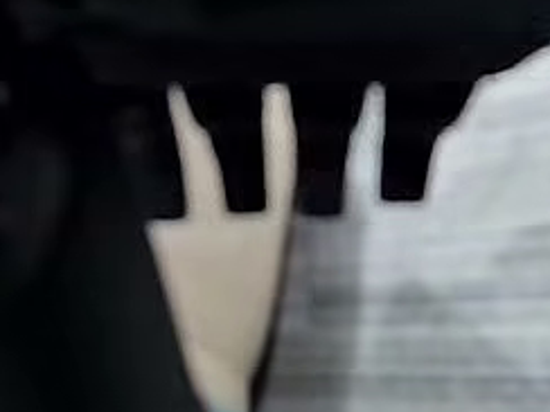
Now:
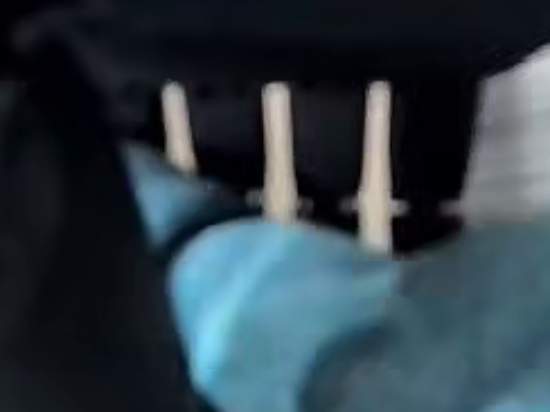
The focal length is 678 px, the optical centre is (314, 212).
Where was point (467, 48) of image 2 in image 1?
on the gripper
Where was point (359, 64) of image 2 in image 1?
on the gripper
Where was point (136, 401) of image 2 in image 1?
on the gripper
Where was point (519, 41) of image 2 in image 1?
on the gripper
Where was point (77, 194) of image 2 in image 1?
on the gripper
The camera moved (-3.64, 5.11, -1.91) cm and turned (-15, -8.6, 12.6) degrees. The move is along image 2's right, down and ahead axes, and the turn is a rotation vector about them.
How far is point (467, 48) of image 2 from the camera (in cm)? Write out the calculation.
Match in image 1: it moves with the camera, so can't triangulate
Depth by eye: about 6.9 cm
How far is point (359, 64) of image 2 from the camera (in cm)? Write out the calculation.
Match in image 1: it moves with the camera, so can't triangulate
Depth by eye: about 7.0 cm
